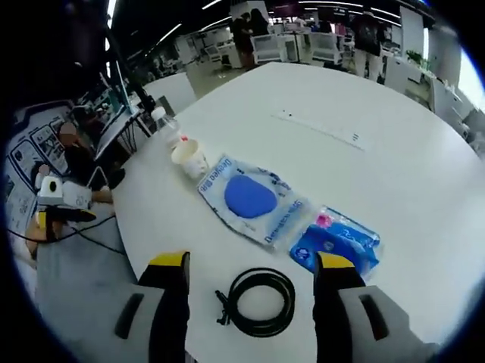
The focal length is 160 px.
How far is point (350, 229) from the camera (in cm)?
21.8
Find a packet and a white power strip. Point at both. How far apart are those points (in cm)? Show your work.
Packet: at (249, 199), depth ≈ 29.4 cm
White power strip: at (318, 127), depth ≈ 38.0 cm
Offset in the image plane ≈ 25.6 cm
Depth offset = 38.0 − 29.4 = 8.6 cm
Distance = √(offset in the image plane² + depth offset²) = √(25.6² + 8.6²) = 27.0 cm
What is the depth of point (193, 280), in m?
0.236
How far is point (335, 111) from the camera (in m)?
0.408
